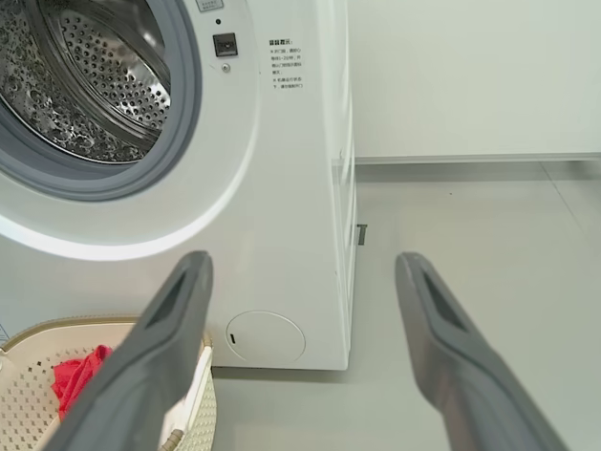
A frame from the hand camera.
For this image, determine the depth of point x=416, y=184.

Approximately 1.182m

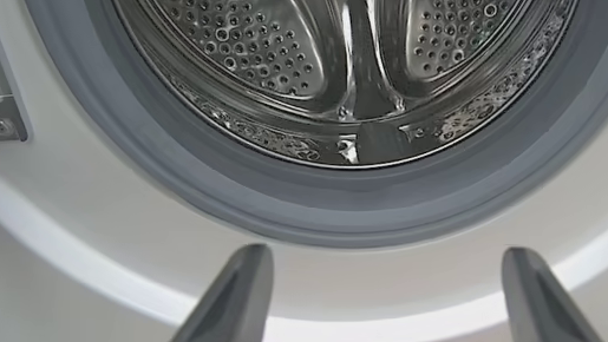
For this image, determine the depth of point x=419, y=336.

Approximately 0.378m

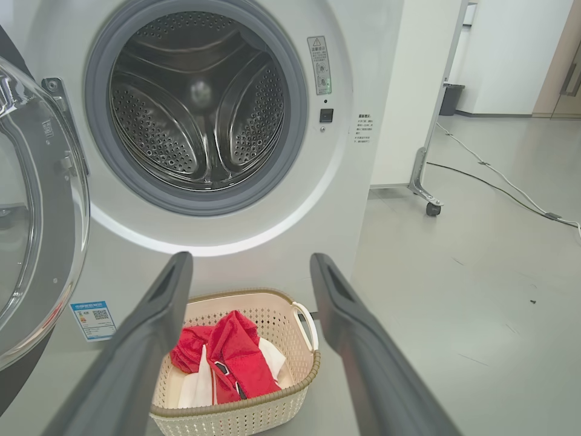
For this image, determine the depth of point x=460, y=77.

Approximately 3.043m

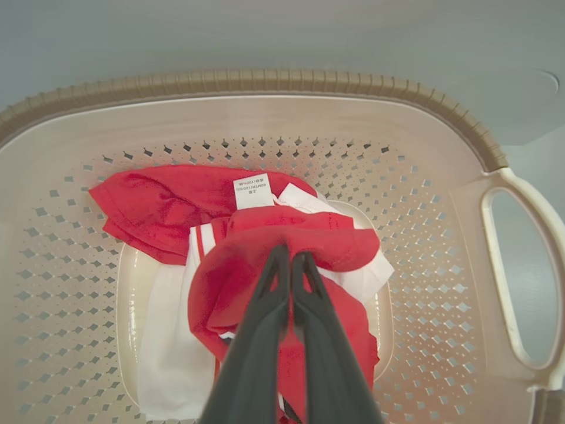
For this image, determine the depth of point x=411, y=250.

Approximately 0.168m

